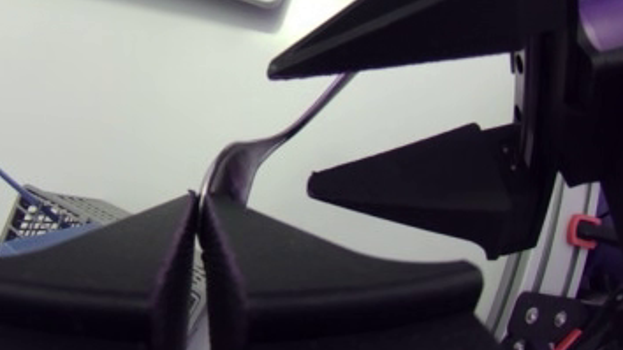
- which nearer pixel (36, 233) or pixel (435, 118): Pixel (36, 233).
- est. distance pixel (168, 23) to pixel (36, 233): 9.6 inches.
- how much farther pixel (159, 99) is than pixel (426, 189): 8.0 inches.
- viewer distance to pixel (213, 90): 13.9 inches.
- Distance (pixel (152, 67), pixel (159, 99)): 1.3 inches.
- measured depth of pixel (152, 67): 13.9 inches.
